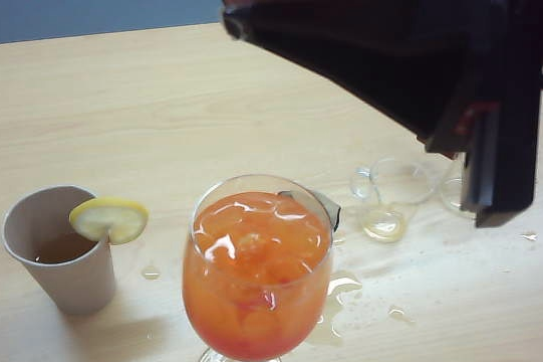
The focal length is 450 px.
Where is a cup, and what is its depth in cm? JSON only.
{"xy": [76, 277], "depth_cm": 33.1}
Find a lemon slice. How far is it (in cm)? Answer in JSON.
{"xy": [120, 218], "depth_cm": 32.6}
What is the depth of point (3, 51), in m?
0.617
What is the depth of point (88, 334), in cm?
38.2
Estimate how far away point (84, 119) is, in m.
0.544
